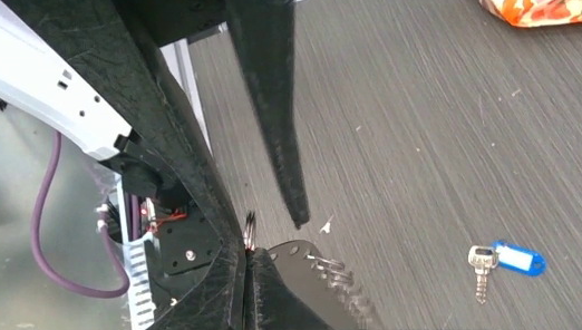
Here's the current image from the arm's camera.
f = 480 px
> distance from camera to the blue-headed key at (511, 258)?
44.8 centimetres.
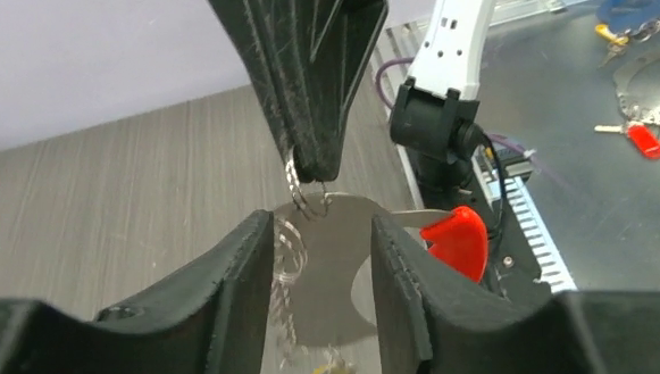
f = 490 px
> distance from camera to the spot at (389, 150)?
64.6 centimetres.
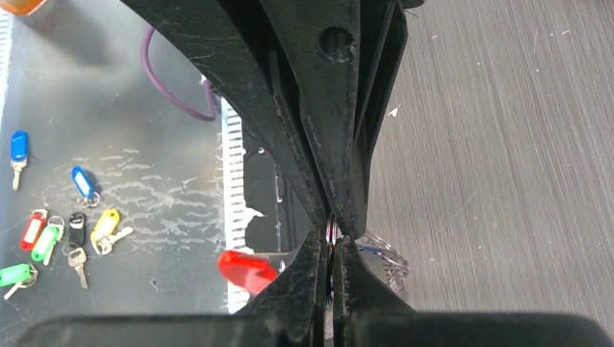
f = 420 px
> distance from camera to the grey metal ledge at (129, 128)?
59.8 centimetres.
